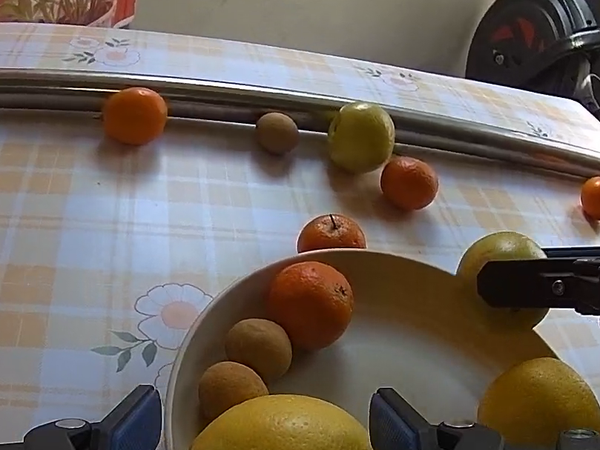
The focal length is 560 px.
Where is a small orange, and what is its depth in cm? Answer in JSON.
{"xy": [134, 112], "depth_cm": 32.0}
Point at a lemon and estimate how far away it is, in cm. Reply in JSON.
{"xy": [538, 399], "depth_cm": 19.5}
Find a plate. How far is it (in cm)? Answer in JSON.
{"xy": [411, 339], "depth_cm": 26.8}
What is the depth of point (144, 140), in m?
0.330
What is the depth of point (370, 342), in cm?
26.1
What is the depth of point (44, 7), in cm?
88.1
